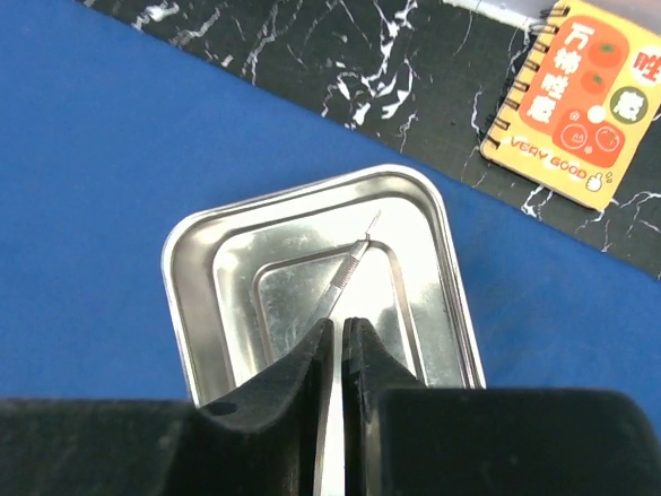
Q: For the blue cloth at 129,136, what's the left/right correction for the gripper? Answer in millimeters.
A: 146 mm left to line up with the blue cloth at 129,136.
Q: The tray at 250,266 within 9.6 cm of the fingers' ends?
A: no
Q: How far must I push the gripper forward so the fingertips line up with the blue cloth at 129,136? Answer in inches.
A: Roughly 7.2 in ahead of the tips.
